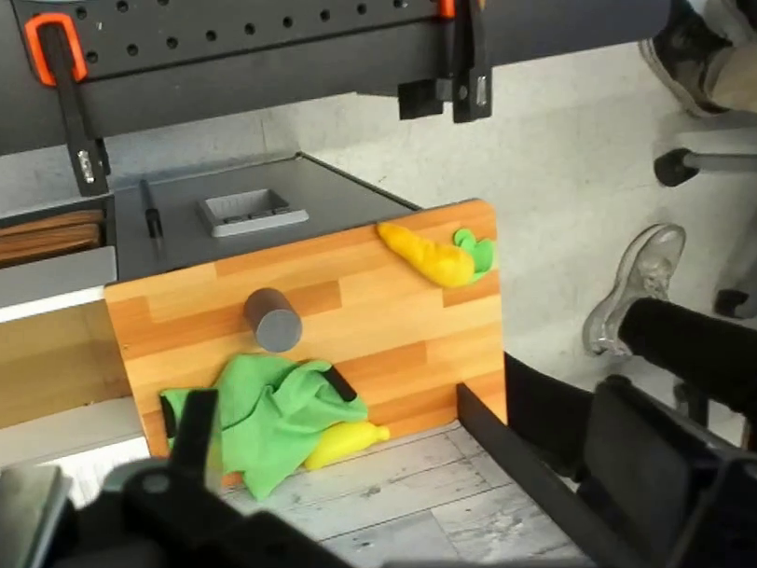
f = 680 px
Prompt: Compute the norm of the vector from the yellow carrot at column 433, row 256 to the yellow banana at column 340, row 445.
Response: approx 8.7 inches

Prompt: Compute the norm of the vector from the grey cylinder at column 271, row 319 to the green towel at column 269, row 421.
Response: approx 4.8 inches

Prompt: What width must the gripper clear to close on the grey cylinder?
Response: Around 1.7 inches, I'd say.

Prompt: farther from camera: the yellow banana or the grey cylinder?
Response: The yellow banana is deeper.

